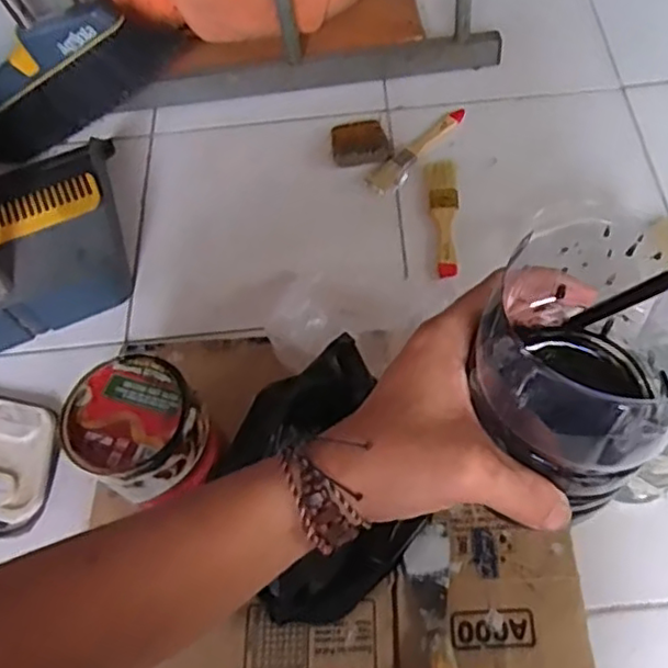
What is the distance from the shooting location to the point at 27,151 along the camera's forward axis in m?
0.902

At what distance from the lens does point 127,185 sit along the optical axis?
84.4cm

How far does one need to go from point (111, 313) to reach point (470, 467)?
0.583 meters

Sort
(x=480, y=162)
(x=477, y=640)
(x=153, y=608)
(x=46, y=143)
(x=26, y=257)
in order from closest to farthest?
(x=153, y=608)
(x=477, y=640)
(x=26, y=257)
(x=480, y=162)
(x=46, y=143)

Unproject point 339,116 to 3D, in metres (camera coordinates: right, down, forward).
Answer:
(0.008, -0.267, 0.844)

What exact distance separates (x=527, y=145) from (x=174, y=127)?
17.41 inches

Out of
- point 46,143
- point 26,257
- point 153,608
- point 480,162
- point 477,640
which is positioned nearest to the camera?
point 153,608

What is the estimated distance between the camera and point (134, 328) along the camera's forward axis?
2.465 ft

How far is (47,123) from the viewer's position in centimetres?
86.4

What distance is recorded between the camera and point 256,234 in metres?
0.787

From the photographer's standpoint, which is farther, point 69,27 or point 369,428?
point 69,27

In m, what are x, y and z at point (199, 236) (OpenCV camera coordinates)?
(-0.151, -0.111, 0.794)

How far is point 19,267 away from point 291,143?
330 millimetres

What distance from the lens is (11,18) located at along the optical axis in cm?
77.4

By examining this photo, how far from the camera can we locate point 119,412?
1.809 ft

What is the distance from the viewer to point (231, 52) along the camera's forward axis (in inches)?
34.15

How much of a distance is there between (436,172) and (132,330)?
0.380m

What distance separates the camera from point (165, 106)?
35.58 inches

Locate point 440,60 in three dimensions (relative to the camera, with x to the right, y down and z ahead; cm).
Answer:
(13.5, -34.5, 85.6)

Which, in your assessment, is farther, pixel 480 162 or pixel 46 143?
pixel 46 143

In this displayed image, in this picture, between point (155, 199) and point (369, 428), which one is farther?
point (155, 199)

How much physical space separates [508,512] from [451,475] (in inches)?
1.11

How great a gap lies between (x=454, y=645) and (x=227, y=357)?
344 millimetres
